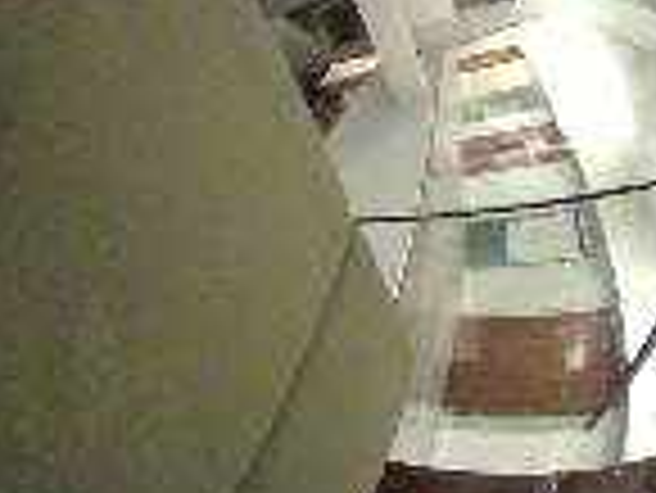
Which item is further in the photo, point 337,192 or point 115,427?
point 337,192

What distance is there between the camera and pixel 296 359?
0.442 metres

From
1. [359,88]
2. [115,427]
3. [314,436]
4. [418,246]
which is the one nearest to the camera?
[115,427]

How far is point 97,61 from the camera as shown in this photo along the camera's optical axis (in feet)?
0.607

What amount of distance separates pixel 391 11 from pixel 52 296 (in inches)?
209.25

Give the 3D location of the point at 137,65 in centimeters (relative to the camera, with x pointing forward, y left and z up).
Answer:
(21.9, 15.3, 14.3)

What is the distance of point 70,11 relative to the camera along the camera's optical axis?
0.156 metres

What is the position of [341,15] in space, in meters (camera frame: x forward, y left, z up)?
(5.608, -0.466, 4.346)

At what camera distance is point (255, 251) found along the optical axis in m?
0.366

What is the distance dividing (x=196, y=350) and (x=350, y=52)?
6.954 meters

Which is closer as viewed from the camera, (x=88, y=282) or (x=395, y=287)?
(x=88, y=282)

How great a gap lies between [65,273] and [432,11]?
6.705m

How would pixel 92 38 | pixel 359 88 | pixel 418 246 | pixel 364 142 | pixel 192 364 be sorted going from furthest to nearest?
pixel 359 88 → pixel 364 142 → pixel 418 246 → pixel 192 364 → pixel 92 38

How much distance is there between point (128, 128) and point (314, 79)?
6865mm

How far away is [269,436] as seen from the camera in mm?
395

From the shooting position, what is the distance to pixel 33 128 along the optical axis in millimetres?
151

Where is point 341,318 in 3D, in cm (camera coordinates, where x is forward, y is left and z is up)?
(56.1, -2.4, -11.6)

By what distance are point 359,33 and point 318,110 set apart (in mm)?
1839

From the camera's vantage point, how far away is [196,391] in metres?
0.293

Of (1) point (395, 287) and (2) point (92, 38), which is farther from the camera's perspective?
(1) point (395, 287)

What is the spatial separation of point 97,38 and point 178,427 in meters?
0.336

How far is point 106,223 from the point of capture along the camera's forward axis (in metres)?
0.208

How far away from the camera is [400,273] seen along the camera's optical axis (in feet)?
8.608
